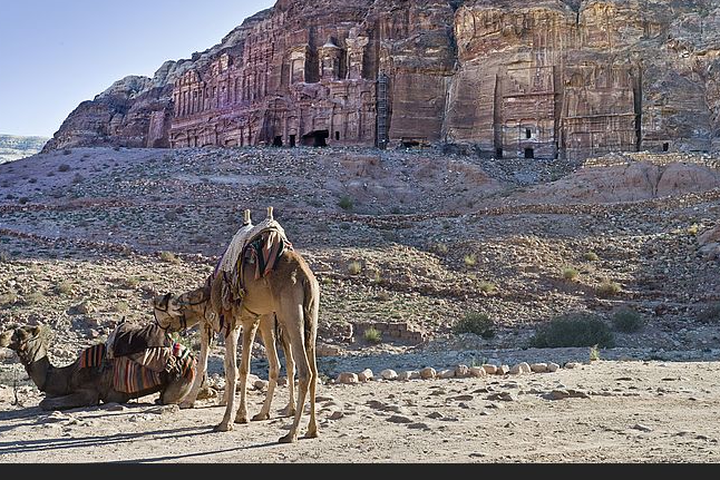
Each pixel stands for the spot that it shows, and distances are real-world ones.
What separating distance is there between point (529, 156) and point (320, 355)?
35824 millimetres

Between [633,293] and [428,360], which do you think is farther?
[633,293]

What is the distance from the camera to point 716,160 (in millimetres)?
32970

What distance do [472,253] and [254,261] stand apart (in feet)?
54.3

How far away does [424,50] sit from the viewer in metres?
54.9

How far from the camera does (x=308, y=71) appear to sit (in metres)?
60.4

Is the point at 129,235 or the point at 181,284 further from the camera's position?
the point at 129,235

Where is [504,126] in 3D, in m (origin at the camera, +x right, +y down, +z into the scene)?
(9.40, -7.40, 49.03)

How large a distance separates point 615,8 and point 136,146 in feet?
160

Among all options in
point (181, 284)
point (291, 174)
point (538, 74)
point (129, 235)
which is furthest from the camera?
point (538, 74)

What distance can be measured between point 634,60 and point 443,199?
19.3m

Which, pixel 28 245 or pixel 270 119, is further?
pixel 270 119

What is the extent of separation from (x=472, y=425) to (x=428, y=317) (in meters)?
10.6

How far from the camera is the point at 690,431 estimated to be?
6.27 meters

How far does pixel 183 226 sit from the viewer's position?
84.7ft

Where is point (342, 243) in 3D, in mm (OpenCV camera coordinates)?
(-543, 102, 24189)

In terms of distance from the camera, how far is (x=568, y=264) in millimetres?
22055

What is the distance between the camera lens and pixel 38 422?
7.55 meters

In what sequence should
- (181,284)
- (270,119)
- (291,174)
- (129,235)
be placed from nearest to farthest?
(181,284) → (129,235) → (291,174) → (270,119)

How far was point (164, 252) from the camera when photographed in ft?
69.6

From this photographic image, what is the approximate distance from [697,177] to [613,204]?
534cm

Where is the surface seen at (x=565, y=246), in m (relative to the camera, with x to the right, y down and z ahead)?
(6.42, 0.21, 23.58)
